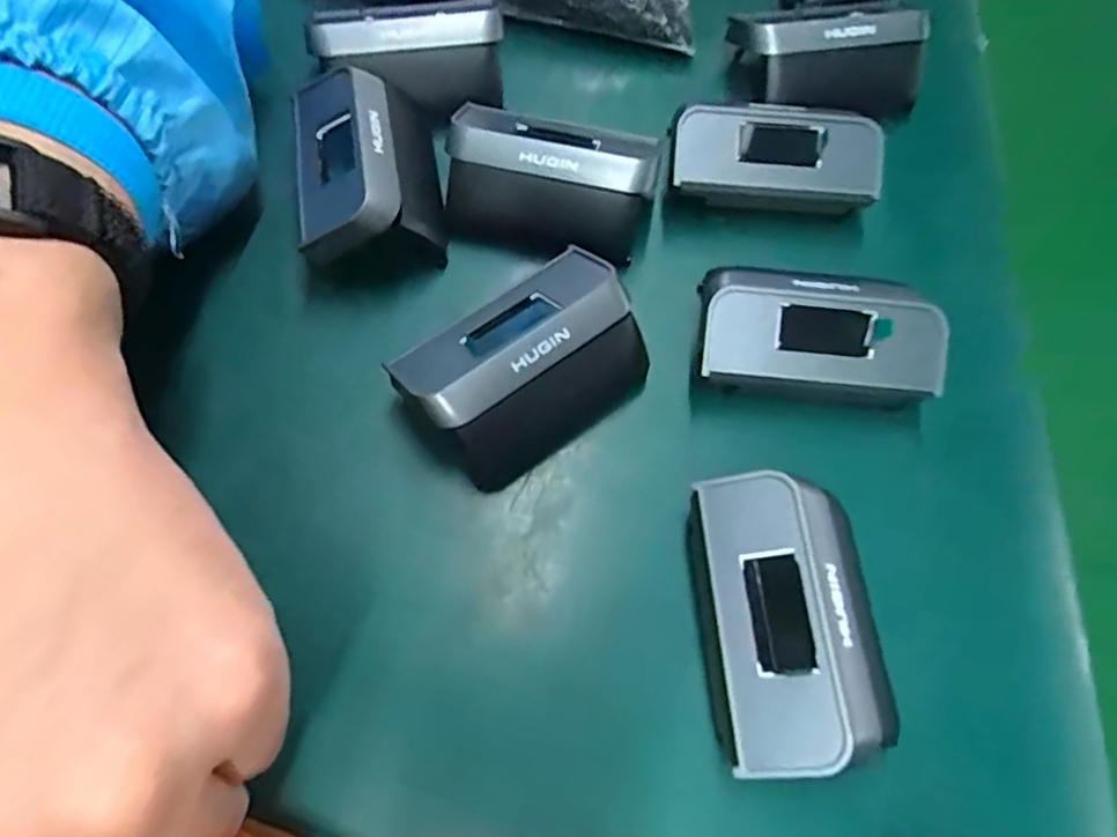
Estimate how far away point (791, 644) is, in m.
0.165
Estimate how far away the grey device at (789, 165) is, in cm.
24.5
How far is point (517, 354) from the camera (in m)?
0.194
